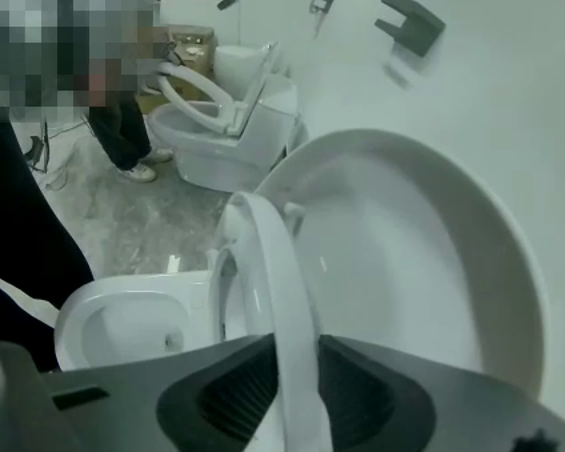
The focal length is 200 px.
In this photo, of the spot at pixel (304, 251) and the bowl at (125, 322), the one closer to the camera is the spot at pixel (304, 251).
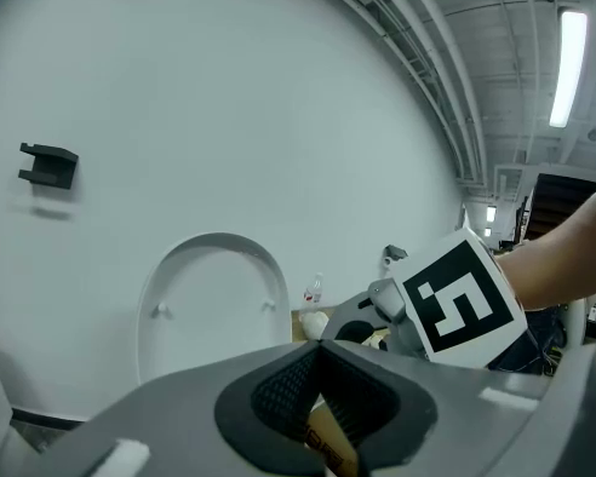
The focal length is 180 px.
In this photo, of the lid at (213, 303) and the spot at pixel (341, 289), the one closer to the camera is the lid at (213, 303).
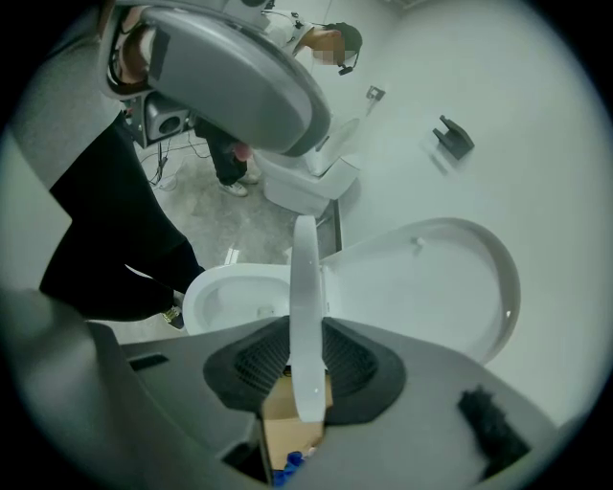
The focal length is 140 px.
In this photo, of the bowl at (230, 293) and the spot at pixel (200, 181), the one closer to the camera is the bowl at (230, 293).
